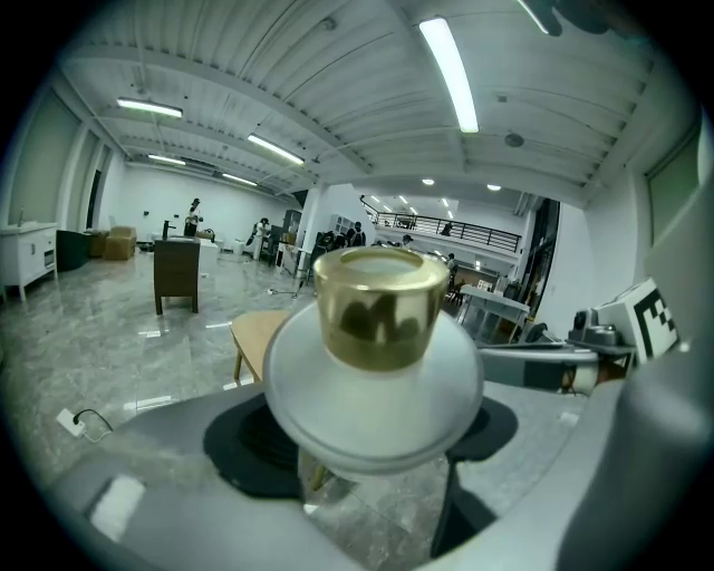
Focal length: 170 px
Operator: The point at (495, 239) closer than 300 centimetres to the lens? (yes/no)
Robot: no
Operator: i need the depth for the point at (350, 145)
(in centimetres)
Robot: The point at (350, 145) sits 238.5 centimetres from the camera.
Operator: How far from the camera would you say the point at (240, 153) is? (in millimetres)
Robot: The distance from the camera to the point at (240, 153) is 3003 millimetres.
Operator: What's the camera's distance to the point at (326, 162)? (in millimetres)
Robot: From the viewpoint of this photo, the point at (326, 162) is 3172 millimetres away.
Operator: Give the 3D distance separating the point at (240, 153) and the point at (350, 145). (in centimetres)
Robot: The 3D distance between the point at (240, 153) and the point at (350, 145) comes to 305.6 centimetres.
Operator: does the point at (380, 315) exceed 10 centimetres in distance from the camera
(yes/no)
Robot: no
